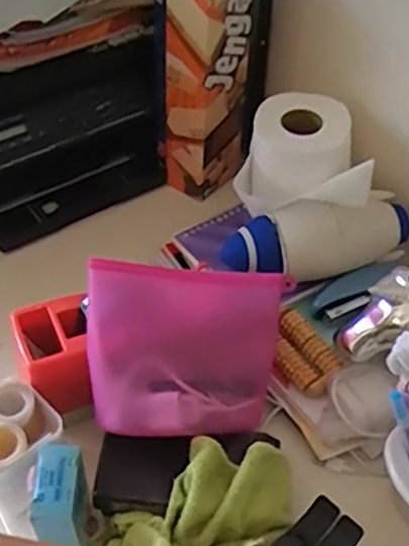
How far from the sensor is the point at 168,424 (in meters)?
0.562

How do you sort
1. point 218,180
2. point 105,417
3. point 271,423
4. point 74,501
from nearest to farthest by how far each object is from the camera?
1. point 74,501
2. point 105,417
3. point 271,423
4. point 218,180

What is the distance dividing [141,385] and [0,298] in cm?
30.0

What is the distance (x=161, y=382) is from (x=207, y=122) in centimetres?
35.5

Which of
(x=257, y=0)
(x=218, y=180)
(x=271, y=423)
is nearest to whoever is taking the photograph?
(x=271, y=423)

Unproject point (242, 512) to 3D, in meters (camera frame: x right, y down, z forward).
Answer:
(0.031, 0.191, 0.532)

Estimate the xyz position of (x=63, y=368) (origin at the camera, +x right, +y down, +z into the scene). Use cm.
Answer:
(-12.5, 8.4, 58.4)

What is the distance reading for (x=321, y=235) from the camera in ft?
2.198

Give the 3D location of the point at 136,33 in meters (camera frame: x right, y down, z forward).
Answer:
(-0.082, -0.287, 0.812)

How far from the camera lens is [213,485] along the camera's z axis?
0.537 m

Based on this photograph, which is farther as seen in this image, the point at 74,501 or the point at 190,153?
the point at 190,153

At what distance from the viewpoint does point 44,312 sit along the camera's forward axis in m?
0.608

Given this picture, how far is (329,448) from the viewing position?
620mm

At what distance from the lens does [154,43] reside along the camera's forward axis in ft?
2.578

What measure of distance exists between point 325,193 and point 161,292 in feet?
0.661

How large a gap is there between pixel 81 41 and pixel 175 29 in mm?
141

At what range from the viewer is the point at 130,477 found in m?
0.549

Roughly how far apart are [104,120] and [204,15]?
0.178 meters

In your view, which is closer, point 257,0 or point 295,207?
point 295,207

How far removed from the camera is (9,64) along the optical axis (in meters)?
0.777

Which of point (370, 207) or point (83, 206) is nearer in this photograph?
point (370, 207)

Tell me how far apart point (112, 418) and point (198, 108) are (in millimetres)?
381

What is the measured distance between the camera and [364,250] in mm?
699
